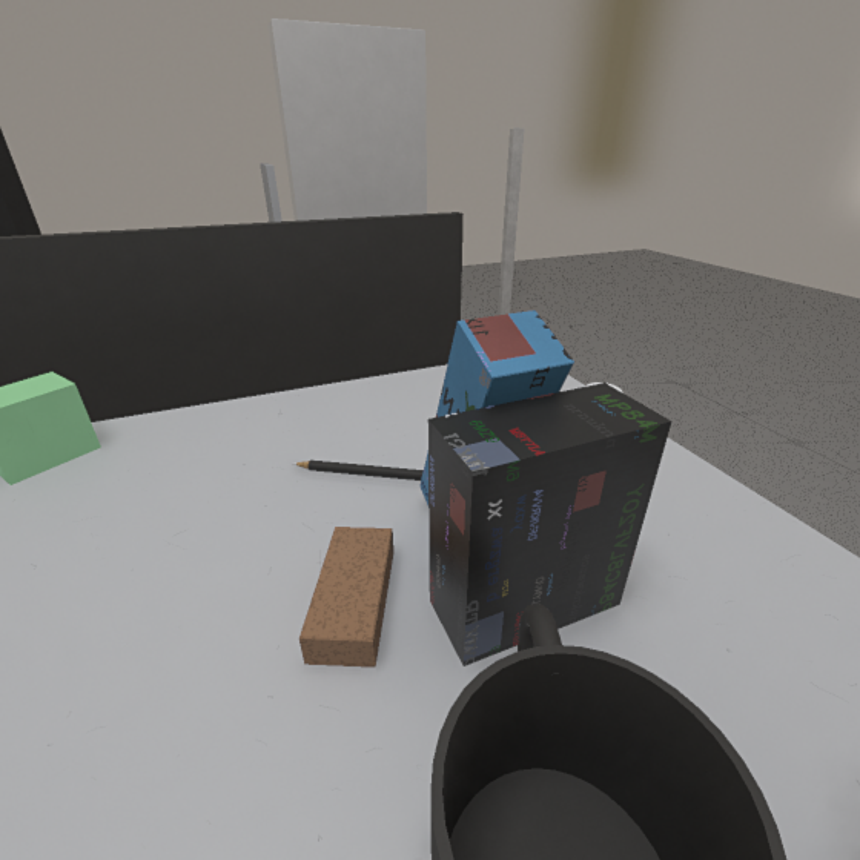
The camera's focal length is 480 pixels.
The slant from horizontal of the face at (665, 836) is 90 degrees.
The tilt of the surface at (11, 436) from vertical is 0 degrees.
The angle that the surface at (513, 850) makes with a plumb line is 90 degrees.
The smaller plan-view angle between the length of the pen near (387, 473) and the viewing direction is 80 degrees.
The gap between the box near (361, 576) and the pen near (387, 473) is 73 millimeters.
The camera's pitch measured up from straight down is 60 degrees.
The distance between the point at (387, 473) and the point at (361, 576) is 115 millimeters.
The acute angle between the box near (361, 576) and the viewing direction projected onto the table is 3 degrees.
